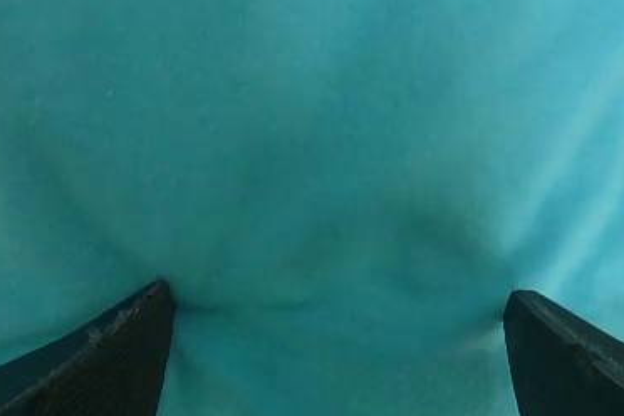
**Question:** Is the blue cloth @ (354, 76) less than 1 inch away from the gripper tips or not?
Options: Yes | No
**Answer:** No

